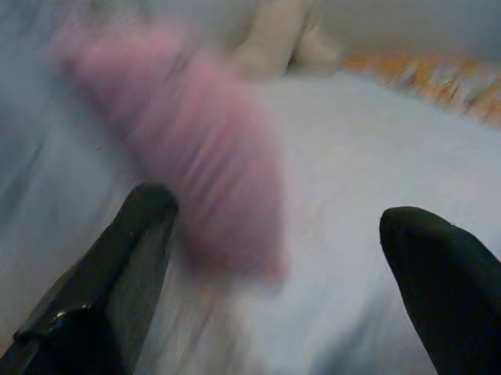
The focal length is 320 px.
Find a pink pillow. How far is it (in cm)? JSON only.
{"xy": [192, 126], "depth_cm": 23.9}
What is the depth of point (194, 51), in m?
0.263
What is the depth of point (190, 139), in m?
0.240
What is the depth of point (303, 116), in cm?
83.1
